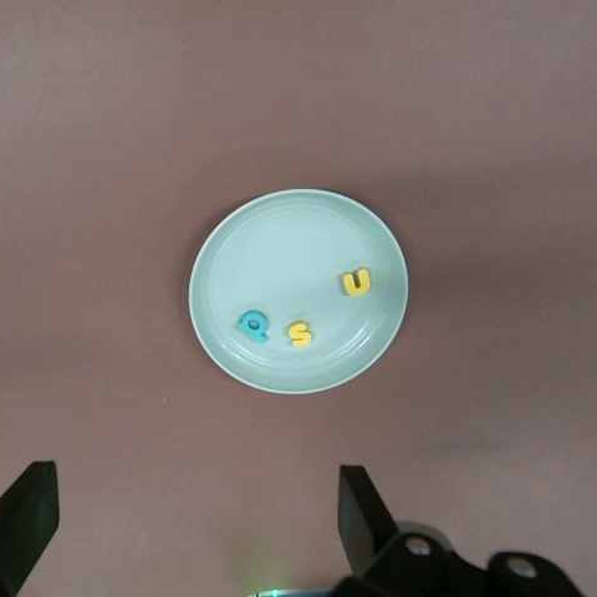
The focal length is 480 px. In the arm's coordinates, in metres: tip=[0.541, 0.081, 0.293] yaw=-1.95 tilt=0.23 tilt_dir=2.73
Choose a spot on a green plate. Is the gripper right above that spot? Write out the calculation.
Green plate: at (276, 260)
Going straight down, the gripper lands at: (221, 256)
Offset right in the image ≈ 0.050 m
Offset up in the image ≈ -0.005 m
Image right, in the arm's axes = (cos(yaw), sin(yaw)) = (cos(-1.95), sin(-1.95)) = (-0.370, -0.929)
Image up, in the arm's axes = (-sin(yaw), cos(yaw)) = (0.929, -0.370)
Move = offset right * image right + offset up * image up = 0.050 * (-0.370, -0.929) + (-0.005) * (0.929, -0.370) = (-0.023, -0.045) m
Goal = tip + move = (0.541, 0.081) + (-0.023, -0.045) = (0.518, 0.036) m
Distance to move = sqrt((-0.023)^2 + (-0.045)^2) = 0.051 m
Lined up (within 0.02 m)? 0.051 >= 0.02, so no
